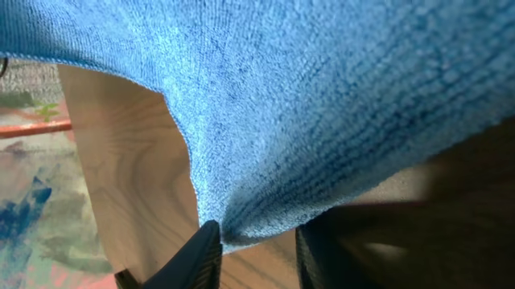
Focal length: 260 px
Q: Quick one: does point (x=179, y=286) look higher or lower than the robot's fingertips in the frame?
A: lower
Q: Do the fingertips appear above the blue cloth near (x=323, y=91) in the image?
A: no
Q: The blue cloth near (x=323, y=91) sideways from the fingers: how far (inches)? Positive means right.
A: 0.7
